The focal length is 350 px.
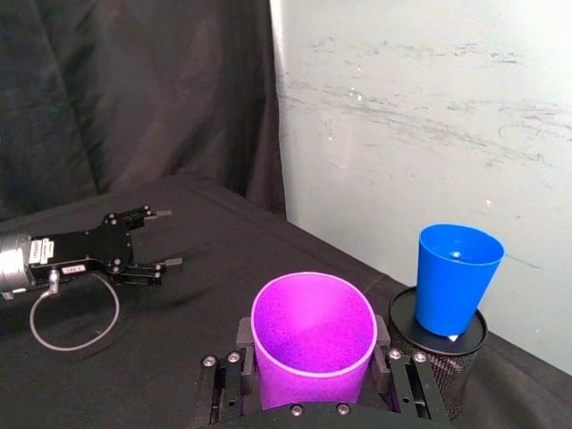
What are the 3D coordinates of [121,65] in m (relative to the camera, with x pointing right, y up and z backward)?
(-0.350, 0.319, -0.745)

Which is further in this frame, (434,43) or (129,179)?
(129,179)

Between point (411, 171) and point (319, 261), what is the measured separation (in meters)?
0.325

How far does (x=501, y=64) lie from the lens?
0.550 meters

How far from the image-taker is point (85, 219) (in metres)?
0.692

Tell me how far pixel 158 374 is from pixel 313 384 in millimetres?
314

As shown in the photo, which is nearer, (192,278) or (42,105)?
(192,278)

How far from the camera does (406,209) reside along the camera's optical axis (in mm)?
784

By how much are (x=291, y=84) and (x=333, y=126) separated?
7.02 inches

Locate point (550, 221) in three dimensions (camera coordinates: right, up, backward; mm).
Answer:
(433, -10, -568)

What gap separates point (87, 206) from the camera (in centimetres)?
74.4

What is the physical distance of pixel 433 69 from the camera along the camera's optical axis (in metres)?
0.637

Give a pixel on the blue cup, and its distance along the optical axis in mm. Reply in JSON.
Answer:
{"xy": [456, 278], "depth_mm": 263}

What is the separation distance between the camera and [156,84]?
790mm

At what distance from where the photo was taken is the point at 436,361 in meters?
0.288

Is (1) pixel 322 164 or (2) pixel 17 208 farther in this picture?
(1) pixel 322 164

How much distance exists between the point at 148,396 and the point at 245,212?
39.7cm

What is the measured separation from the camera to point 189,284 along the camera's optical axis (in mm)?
510
